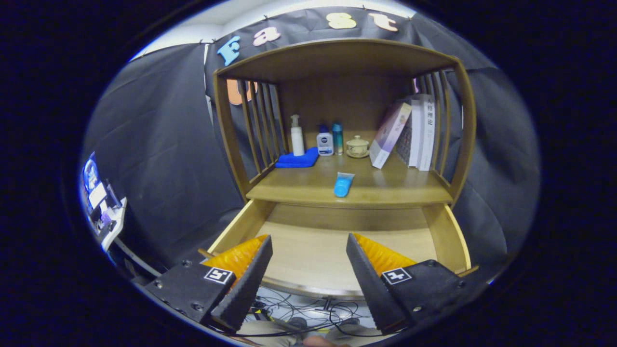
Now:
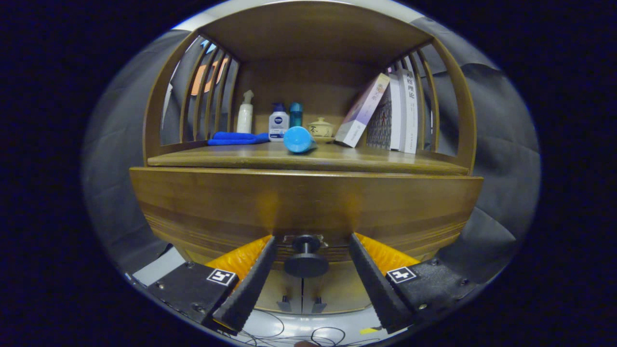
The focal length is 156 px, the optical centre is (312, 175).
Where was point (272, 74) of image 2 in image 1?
[310, 94]
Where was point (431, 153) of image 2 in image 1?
[437, 176]
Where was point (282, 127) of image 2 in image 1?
[328, 145]
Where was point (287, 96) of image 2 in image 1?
[327, 115]
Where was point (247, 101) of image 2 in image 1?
[295, 124]
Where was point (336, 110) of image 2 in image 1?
[369, 124]
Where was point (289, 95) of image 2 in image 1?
[329, 114]
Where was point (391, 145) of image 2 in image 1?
[410, 165]
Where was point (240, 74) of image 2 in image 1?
[281, 94]
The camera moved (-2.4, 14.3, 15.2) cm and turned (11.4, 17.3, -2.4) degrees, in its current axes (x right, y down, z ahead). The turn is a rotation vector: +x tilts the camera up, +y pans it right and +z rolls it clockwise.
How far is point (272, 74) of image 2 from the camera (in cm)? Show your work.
Match in image 1: (310, 94)
Lens distortion: too large to triangulate
Depth by eye ~ 40.3 cm
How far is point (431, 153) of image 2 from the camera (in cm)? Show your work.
Match in image 1: (437, 176)
Lens distortion: too large to triangulate
Depth by eye ~ 26.4 cm
